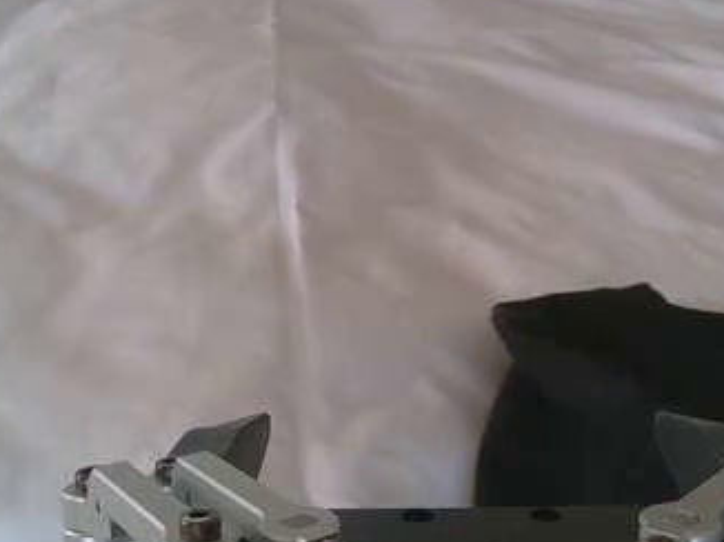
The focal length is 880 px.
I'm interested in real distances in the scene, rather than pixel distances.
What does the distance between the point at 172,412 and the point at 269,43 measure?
447 mm

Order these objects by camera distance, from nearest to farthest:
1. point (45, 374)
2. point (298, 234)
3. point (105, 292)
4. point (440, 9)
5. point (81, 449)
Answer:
point (81, 449) → point (45, 374) → point (105, 292) → point (298, 234) → point (440, 9)

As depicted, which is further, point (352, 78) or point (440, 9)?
point (440, 9)

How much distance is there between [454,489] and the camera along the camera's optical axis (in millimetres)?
301

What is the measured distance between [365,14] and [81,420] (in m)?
0.604

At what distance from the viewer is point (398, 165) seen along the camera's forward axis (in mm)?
530

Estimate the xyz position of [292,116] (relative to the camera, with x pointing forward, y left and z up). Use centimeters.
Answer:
(56.4, 4.4, 10.0)

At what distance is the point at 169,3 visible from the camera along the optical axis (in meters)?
0.776

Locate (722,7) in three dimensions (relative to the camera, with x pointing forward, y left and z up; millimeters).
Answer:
(1070, -459, 335)

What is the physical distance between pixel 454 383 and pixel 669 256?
0.176 m

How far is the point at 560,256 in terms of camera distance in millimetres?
452

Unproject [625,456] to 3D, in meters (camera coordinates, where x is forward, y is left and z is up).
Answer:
(0.303, -0.092, -0.065)

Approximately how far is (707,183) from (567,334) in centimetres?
25.0

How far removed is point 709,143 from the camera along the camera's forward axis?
0.622m

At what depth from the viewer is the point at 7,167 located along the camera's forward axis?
1.633ft

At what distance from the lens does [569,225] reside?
48.4cm

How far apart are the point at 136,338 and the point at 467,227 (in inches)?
7.67

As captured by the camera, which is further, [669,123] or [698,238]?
[669,123]

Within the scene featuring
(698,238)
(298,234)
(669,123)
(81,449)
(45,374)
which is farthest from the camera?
(669,123)

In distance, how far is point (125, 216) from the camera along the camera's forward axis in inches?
17.79

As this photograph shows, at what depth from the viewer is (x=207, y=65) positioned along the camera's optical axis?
0.639 metres

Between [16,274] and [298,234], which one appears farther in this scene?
[298,234]

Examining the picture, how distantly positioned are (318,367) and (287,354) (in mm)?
14
